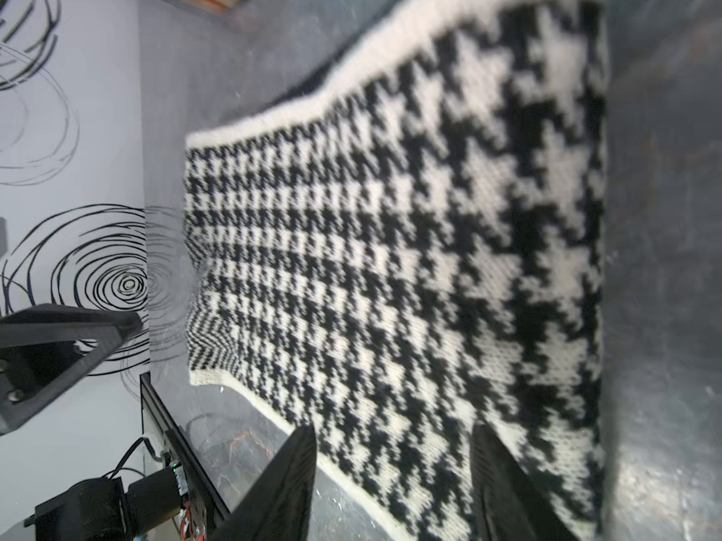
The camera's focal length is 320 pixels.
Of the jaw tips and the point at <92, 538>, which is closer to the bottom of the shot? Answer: the point at <92, 538>
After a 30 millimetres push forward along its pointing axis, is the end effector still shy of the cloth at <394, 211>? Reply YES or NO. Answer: YES
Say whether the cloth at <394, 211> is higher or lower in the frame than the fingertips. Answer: higher
